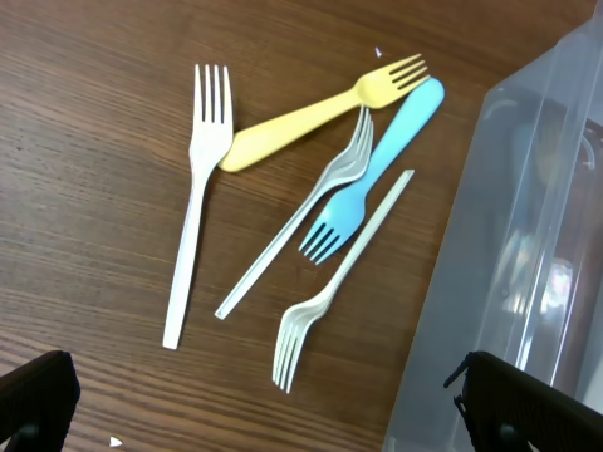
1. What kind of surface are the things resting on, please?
A brown wood-grain surface.
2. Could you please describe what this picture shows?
The picture shows five forks in white, yellow and blue lying spread out, with dark gripper fingers at the lower corners.
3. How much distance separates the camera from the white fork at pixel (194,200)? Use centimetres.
24.6 centimeters
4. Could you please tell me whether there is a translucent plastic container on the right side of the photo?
Yes, there is a translucent plastic container on the right.
